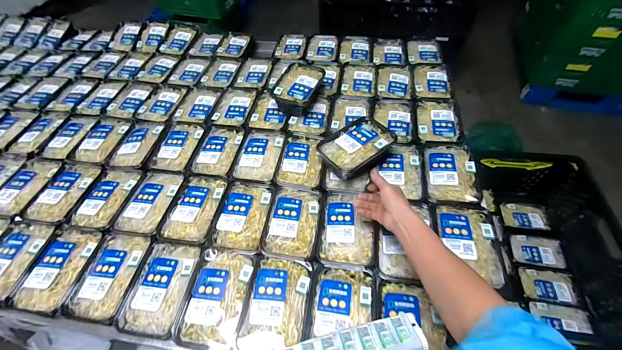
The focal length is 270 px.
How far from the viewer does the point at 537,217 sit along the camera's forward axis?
3.479 ft

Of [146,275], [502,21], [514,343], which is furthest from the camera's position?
[502,21]

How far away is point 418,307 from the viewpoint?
1.593 ft

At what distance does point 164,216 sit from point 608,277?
127.1 centimetres

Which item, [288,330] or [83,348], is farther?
[83,348]

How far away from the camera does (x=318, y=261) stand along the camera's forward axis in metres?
0.564

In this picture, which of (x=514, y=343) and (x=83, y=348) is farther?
(x=83, y=348)

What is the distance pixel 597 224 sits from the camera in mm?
863

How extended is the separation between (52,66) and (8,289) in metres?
0.871

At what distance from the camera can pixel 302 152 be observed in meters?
0.725

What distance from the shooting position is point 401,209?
1.512 feet

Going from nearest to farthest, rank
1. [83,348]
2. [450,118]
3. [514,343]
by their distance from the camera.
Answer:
[514,343]
[450,118]
[83,348]

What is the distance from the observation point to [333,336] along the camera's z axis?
0.926 feet

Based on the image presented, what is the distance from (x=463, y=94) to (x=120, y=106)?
2.160 metres

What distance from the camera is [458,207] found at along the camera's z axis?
60.6 centimetres

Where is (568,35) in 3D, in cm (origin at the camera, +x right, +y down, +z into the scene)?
(139.4, -75.4, 147.8)

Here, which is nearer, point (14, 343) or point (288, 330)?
point (288, 330)

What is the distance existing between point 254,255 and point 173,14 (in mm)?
2257

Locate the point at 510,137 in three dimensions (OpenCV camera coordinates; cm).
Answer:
(91.9, -17.3, 125.8)

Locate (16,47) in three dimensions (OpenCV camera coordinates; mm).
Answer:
(-1233, -532, 1143)

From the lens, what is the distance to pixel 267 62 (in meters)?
0.996

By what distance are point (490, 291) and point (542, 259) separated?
900mm

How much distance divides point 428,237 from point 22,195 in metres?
0.947
